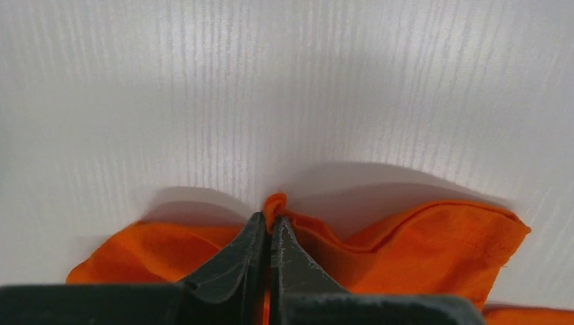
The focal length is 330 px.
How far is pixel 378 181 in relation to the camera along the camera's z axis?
0.447 feet

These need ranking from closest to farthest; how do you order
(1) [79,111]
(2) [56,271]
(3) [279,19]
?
1. (3) [279,19]
2. (1) [79,111]
3. (2) [56,271]

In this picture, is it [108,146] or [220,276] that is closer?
[220,276]

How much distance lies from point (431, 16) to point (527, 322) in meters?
0.151

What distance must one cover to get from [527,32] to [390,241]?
0.088 m

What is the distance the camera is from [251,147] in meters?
0.136

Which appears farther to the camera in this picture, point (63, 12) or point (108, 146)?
point (108, 146)

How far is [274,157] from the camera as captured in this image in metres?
0.137

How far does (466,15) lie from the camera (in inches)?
4.20

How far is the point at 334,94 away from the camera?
0.123 metres

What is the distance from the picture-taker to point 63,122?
141 millimetres

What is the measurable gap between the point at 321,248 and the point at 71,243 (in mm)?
130

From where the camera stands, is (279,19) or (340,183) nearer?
(279,19)

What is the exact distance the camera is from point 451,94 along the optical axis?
11.8cm

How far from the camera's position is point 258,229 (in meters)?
0.121

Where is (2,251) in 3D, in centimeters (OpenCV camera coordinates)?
(-15.6, 4.9, 18.1)

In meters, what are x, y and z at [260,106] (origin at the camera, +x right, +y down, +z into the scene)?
(-0.010, -0.022, 0.128)

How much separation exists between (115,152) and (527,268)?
190mm

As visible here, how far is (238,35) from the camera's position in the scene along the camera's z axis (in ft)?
0.386

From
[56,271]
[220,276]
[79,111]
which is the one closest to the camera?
[220,276]

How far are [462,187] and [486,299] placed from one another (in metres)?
0.057

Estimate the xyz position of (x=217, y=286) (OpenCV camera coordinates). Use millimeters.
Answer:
(-15, 27, 72)

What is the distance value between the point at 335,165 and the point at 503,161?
0.212 feet
